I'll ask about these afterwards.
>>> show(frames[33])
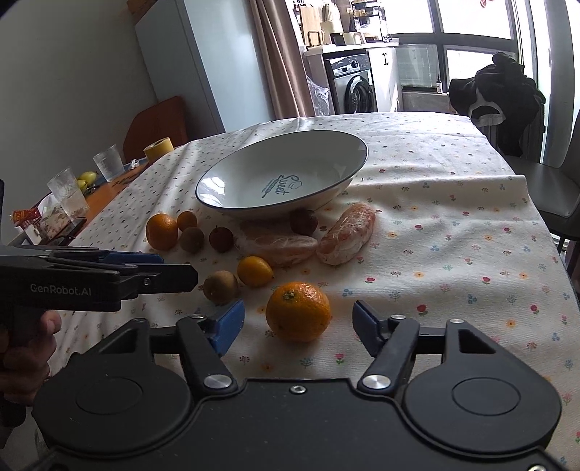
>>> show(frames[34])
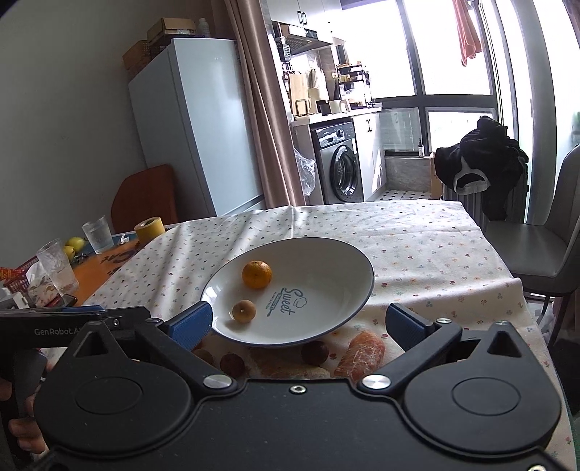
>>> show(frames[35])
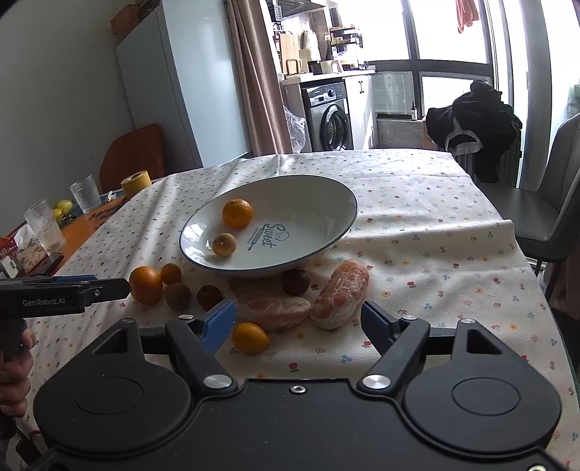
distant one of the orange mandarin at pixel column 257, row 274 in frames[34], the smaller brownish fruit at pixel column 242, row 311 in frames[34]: The orange mandarin.
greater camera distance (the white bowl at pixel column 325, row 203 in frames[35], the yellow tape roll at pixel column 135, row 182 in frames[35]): The yellow tape roll.
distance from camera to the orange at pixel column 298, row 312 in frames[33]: 15.4 centimetres.
